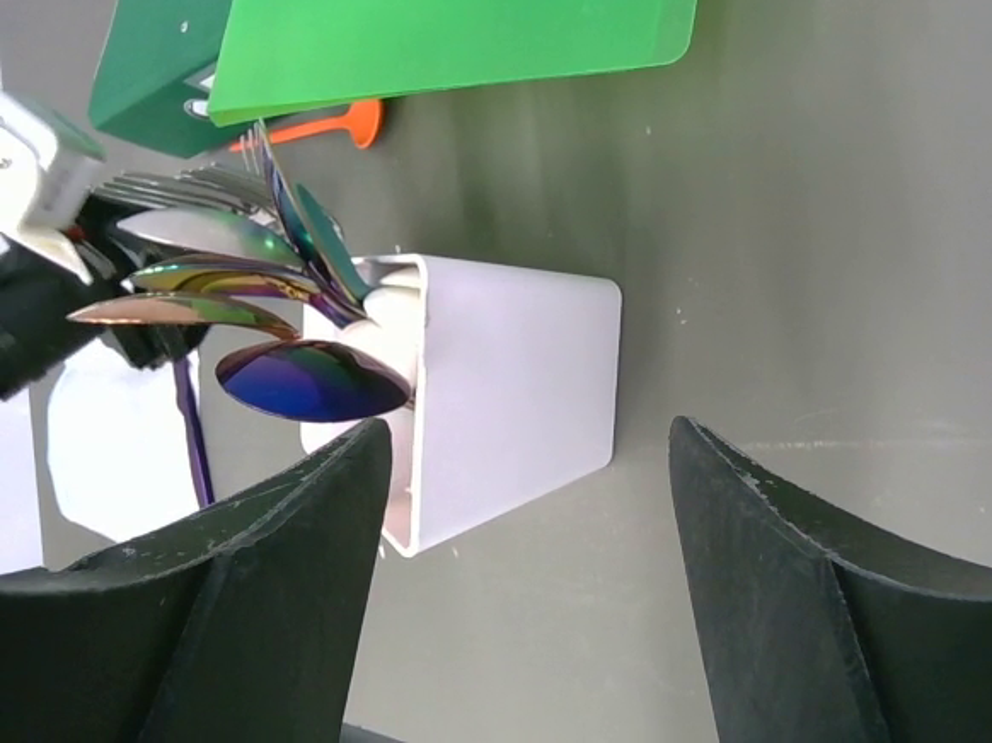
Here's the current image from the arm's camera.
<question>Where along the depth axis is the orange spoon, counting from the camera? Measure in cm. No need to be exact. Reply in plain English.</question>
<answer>About 39 cm from the camera.</answer>
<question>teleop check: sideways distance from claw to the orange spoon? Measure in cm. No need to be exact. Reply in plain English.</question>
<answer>Something like 10 cm left.</answer>
